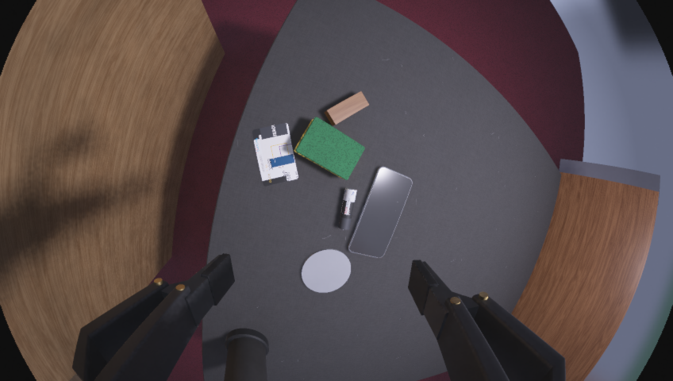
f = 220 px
Input: To reach the block @ (x=346, y=108), how far do I go left or right, up or down, forward or back? Answer in centimeters. A rough figure will do.
Output: 2 cm to the right, 13 cm up, 22 cm forward
Input: Identify whether the card is left or right of the gripper in the image.
Output: Left
Input: What's the end-effector-frame vertical offset between the gripper's line and the card? Answer in centimeters. A rough figure will do.
Output: 7 cm up
